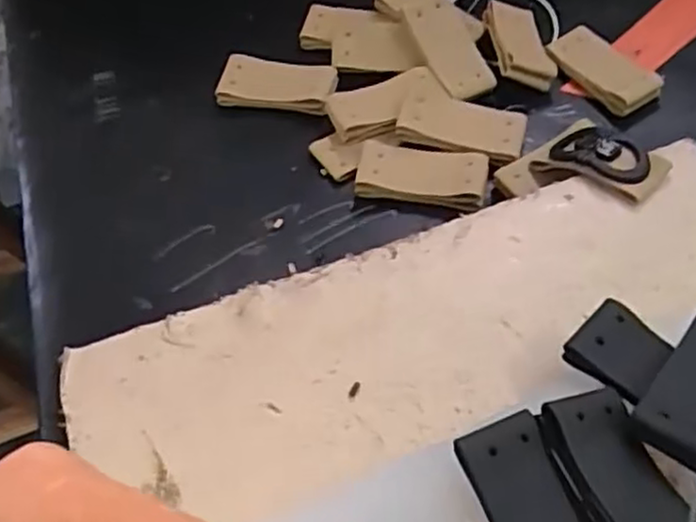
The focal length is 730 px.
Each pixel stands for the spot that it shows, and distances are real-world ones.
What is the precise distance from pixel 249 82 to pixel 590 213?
7.93 inches

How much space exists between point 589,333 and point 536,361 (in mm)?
33

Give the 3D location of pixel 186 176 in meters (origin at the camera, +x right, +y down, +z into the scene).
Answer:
(-0.085, -0.044, 0.387)

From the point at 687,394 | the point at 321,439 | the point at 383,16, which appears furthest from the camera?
the point at 383,16

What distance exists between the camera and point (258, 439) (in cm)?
26.8

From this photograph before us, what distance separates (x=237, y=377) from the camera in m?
0.284

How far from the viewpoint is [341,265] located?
1.015 ft

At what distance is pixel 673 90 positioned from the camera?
390mm

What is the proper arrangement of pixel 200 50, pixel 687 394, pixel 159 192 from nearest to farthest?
pixel 687 394
pixel 159 192
pixel 200 50

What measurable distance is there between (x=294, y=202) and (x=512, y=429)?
0.178 m

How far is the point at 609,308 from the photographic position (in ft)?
0.817

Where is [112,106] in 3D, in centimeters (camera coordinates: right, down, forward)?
(-13.2, -8.6, 41.6)

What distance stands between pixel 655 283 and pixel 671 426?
0.094m

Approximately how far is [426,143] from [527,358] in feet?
0.446

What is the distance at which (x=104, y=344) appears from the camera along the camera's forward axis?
0.976 feet

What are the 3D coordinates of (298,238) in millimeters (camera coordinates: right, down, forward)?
(-24, -11, 354)

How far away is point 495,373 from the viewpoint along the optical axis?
0.273 m

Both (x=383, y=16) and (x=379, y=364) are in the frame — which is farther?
(x=383, y=16)

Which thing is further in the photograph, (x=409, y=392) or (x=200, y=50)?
(x=200, y=50)

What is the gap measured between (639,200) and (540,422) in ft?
0.447

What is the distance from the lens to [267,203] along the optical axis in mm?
365

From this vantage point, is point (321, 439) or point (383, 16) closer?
point (321, 439)

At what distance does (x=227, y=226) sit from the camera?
359 millimetres
